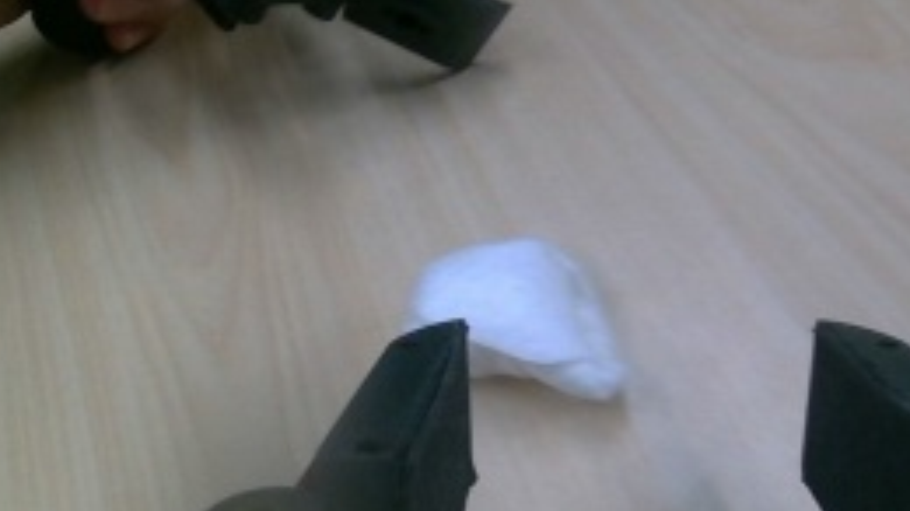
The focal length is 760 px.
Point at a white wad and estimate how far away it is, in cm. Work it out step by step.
Location: (519, 320)
Edge pixels: (414, 292), (610, 328)
Apparent size = √((610 - 414)² + (328 - 292)²) = 199 px
Real size ≈ 4.1 cm
Distance = focal length × real size / apparent size = 760 × 4.1 / 199 = 15.7 cm
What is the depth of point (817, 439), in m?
0.102
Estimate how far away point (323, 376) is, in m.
0.173
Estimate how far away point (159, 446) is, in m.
0.168
